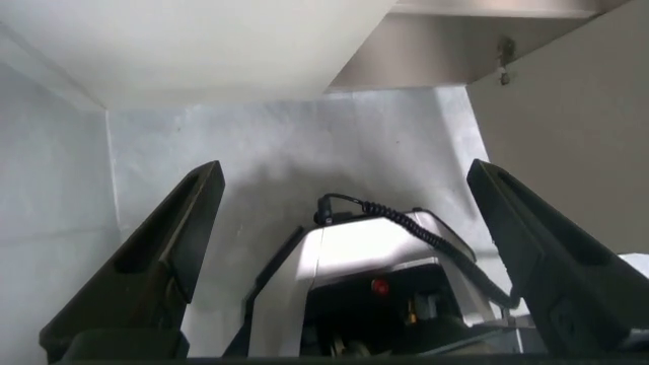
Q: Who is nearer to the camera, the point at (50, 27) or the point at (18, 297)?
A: The point at (50, 27), it seems.
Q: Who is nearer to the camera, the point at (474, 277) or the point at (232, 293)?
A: The point at (474, 277), it seems.
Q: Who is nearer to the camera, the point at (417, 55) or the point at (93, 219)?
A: The point at (93, 219), it seems.
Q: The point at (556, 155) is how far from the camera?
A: 65.4 cm, roughly.
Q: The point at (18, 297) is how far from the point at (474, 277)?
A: About 68.2 cm apart.
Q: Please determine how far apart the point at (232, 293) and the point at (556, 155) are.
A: I get 73.0 cm.
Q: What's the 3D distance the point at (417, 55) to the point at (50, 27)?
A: About 65.3 cm apart.
